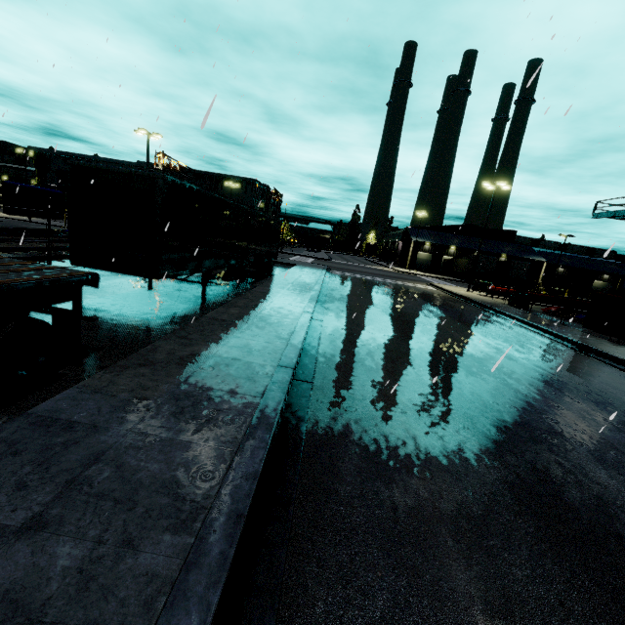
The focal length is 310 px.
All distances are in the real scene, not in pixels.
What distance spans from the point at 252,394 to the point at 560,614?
3.94 m

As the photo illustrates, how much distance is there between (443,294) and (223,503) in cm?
2725

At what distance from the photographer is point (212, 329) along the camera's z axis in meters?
7.51

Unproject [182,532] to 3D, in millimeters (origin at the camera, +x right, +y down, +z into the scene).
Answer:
(-1048, 1770, 2512)

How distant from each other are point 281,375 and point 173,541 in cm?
326

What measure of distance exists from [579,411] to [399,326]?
20.0 feet

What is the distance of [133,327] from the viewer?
8.12 metres

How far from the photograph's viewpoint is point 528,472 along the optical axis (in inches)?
175

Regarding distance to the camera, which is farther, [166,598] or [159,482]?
[159,482]

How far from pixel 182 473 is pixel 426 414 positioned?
13.7ft

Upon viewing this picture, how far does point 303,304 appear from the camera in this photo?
39.9ft

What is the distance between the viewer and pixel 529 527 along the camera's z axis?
11.3 ft

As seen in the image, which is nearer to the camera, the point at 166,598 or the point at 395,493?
the point at 166,598

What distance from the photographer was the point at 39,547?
2.24 metres

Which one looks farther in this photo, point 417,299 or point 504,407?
point 417,299

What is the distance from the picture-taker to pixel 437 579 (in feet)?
8.98

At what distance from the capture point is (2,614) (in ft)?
6.08

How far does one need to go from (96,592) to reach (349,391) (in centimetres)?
454

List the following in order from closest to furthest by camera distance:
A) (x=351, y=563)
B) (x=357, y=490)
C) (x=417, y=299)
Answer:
(x=351, y=563), (x=357, y=490), (x=417, y=299)

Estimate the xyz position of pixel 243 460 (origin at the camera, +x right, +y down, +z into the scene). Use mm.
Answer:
(-743, 1597, 3373)

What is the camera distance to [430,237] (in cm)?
5822

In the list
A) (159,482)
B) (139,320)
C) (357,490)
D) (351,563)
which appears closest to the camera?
(351,563)

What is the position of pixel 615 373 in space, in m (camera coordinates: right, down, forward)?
(10.09, 2.03, 10.40)
